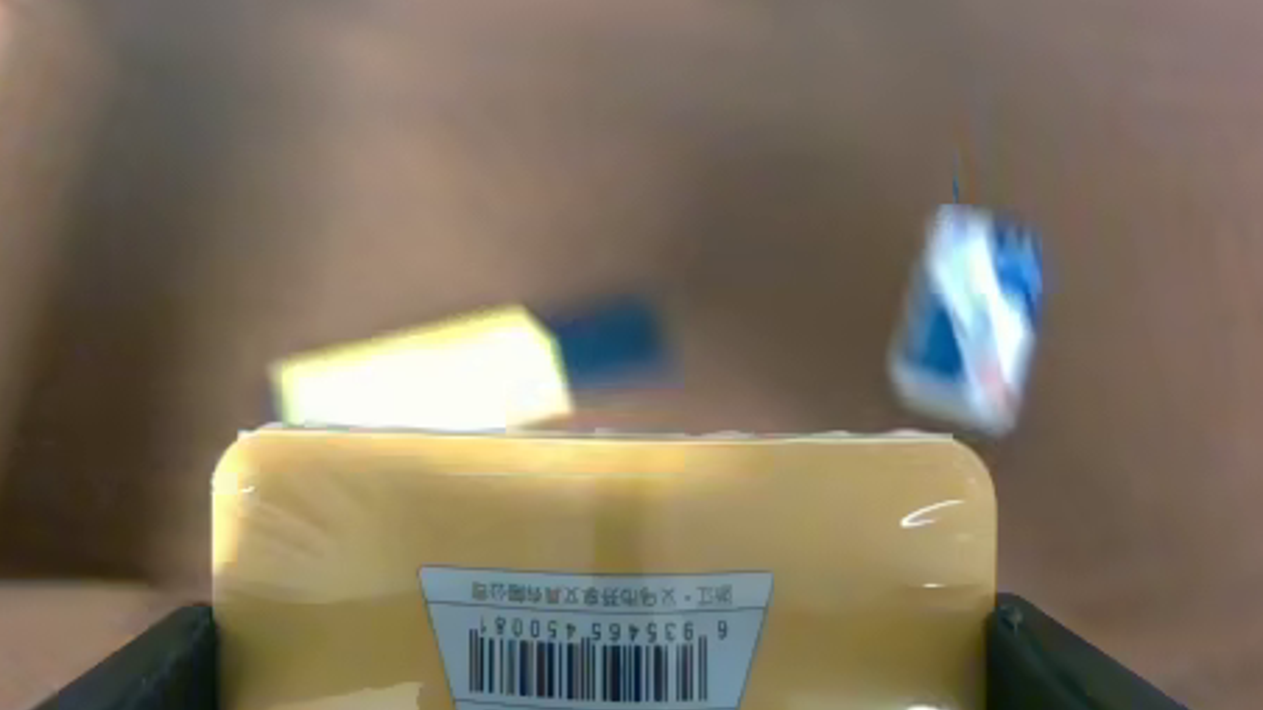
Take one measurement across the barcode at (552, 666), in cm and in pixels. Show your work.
Physical size ≈ 2.2 cm
Edges: (469, 664), (704, 670)
Size in the image = √((704 - 469)² + (670 - 664)²) = 235 px
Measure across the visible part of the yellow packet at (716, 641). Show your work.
Physical size ≈ 7.4 cm
Edges: (224, 641), (982, 641)
Size in the image = 982 - 224 = 758 px
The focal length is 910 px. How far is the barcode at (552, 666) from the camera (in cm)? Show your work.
Distance = focal length · physical size / size in the image = 910 · 2.2 / 235 = 8.5 cm
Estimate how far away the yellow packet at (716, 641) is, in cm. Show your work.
Distance = focal length · physical size / size in the image = 910 · 7.4 / 758 = 8.9 cm
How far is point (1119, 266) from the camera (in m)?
0.283
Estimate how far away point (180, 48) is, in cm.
30.7
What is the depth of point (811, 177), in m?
0.291
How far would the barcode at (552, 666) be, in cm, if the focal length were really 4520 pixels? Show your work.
Distance = focal length · physical size / size in the image = 4520 · 2.2 / 235 = 42.3 cm
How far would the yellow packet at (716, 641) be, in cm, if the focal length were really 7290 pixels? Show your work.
Distance = focal length · physical size / size in the image = 7290 · 7.4 / 758 = 71.2 cm
